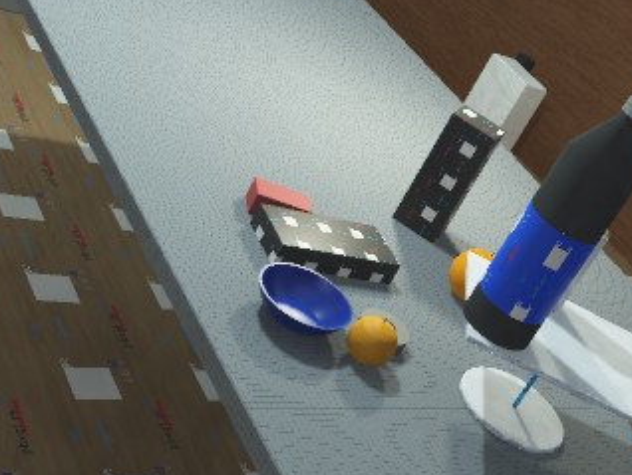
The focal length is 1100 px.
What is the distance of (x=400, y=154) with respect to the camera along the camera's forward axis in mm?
1928

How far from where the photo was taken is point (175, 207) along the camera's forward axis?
1.418 meters

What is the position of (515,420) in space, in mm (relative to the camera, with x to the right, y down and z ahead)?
(247, 226, 1349)

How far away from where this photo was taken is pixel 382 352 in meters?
1.283

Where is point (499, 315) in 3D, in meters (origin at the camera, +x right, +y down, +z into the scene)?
(0.204, 0.087, 1.213)

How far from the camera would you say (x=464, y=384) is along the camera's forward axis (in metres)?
1.363

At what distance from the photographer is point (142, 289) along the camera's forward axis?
2.516 metres

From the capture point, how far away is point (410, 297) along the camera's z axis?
1506 mm

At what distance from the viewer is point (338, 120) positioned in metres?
1.924

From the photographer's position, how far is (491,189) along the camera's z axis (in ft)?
6.535

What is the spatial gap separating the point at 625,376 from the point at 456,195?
437mm

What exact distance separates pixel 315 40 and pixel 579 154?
3.818ft

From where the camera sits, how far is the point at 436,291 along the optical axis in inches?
61.26

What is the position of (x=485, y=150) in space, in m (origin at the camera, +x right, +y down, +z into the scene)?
(0.250, -0.129, 1.602)
